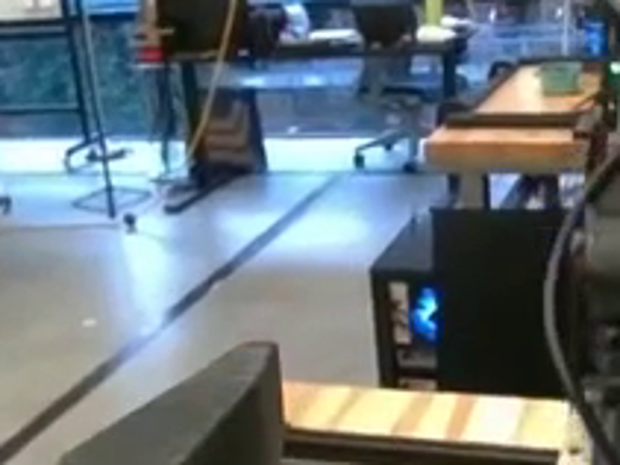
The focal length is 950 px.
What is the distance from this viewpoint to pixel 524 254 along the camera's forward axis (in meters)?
1.950

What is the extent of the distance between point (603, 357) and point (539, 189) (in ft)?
5.588

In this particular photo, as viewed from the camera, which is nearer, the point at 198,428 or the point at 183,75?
the point at 198,428

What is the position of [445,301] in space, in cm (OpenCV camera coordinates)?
(30.3, 15.4, 210.0)

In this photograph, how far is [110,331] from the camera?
343.3 cm

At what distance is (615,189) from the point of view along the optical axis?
17.19 inches

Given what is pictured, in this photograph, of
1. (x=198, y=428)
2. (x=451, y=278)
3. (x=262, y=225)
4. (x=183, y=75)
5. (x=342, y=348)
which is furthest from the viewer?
(x=183, y=75)

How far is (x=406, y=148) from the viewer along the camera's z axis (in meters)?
5.053

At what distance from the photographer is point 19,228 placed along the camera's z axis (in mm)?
4757

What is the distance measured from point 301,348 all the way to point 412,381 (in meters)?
0.800

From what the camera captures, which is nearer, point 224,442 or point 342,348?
point 224,442

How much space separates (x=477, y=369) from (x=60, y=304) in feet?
6.930

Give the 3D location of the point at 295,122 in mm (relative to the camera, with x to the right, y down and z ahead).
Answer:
(-68, -598, 5215)

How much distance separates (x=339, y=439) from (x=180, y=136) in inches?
177.20

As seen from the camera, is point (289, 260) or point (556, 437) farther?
point (289, 260)

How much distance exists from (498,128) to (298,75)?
308.8cm

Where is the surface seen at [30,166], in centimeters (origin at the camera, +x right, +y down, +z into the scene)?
(-155.0, -37.1, 551.7)

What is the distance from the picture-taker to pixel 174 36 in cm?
464.6

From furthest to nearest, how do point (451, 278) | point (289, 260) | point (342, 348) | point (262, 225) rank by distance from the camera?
point (262, 225), point (289, 260), point (342, 348), point (451, 278)

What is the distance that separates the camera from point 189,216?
15.446ft

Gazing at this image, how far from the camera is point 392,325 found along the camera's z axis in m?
2.363

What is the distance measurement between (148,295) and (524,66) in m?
1.707

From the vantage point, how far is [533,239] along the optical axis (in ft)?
6.322
